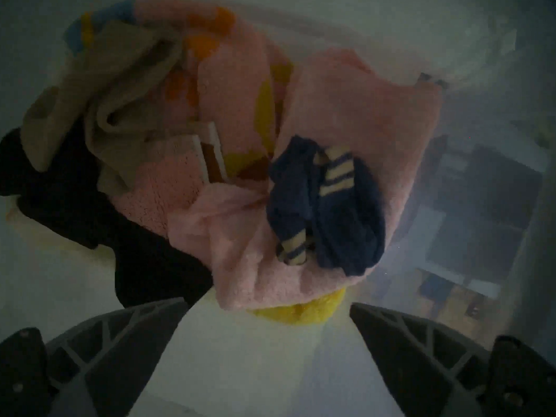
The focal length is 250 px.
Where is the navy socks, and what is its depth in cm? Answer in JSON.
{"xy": [326, 205], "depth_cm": 16.4}
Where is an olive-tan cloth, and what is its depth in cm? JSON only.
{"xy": [108, 81], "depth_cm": 15.9}
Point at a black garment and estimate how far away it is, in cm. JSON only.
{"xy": [80, 205], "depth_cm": 18.8}
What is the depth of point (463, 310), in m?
0.257
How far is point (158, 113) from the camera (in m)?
0.195
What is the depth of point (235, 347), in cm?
30.5
